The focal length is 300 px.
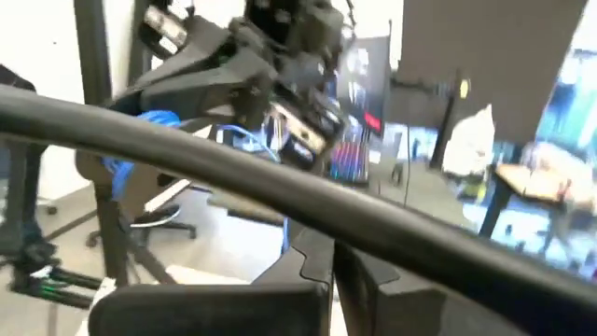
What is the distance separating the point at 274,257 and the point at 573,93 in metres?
3.19

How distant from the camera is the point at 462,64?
9.127ft

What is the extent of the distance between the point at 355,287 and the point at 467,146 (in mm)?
2962

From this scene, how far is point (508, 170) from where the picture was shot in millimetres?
2042

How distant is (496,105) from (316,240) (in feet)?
11.12

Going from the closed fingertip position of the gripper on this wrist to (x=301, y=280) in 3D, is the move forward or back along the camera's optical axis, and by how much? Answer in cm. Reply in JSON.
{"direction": "back", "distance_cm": 5.1}

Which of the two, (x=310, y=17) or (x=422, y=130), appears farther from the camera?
(x=422, y=130)

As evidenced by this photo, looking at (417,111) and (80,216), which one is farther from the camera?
(417,111)

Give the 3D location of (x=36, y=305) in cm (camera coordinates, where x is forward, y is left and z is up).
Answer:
(153.5, 137.3, -70.1)

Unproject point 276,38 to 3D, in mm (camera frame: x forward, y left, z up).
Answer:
(211, 19, 92)

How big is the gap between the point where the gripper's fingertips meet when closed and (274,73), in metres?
0.12

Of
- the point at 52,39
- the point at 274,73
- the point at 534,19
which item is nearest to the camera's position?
the point at 274,73

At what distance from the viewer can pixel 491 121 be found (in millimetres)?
2752

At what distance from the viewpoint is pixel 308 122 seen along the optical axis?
20.2cm

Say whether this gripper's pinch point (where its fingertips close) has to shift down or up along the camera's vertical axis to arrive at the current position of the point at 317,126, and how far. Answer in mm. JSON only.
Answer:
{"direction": "up", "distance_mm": 47}

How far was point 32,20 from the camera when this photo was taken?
207.0 centimetres

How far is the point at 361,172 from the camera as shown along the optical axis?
3.290 feet

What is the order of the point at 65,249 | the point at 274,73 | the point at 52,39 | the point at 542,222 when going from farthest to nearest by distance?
the point at 542,222, the point at 52,39, the point at 65,249, the point at 274,73

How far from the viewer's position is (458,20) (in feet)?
8.75

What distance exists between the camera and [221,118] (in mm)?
197

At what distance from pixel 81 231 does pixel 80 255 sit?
299 millimetres

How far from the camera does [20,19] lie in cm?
201.4

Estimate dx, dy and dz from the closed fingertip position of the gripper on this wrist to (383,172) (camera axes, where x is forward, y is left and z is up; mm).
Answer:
(1010, -285, 7)

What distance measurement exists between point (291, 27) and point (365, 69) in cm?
83.7

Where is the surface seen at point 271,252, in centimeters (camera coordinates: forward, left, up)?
(217.9, 23.2, -60.2)

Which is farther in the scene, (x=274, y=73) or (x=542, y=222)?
(x=542, y=222)

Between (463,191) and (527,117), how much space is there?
3.345 feet
